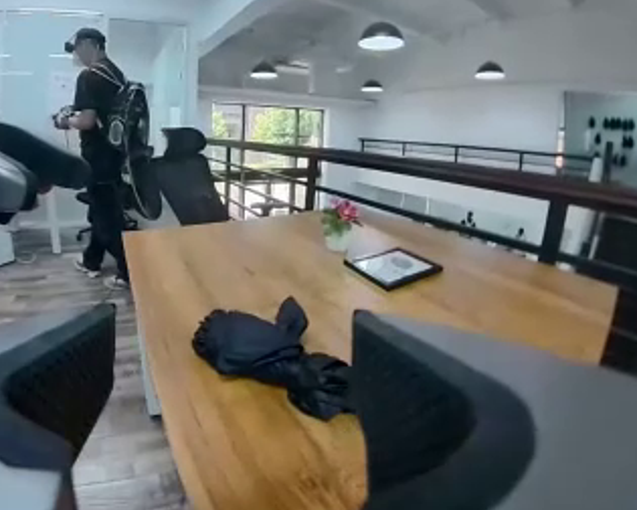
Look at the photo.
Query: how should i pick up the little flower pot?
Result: grip it gently around the pot and keep it upright, so you don't squash the flowers.
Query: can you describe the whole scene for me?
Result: this is a bright upper-level office space with a wooden table, some dark office chairs and a railing looking over a lower area. on the table there's a bundle of dark fabric, a small pot of pink flowers and a black-framed item lying flat. a person in dark clothes with a cap and a backpack is standing off to the left.
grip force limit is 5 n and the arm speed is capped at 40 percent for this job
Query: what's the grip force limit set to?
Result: the grip force limit is 5 n.
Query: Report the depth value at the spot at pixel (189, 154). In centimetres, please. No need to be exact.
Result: 160 centimetres
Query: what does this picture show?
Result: it shows a wooden table in an office with dark cloth, a little flower pot and a framed item on it, and a person wearing a backpack nearby.
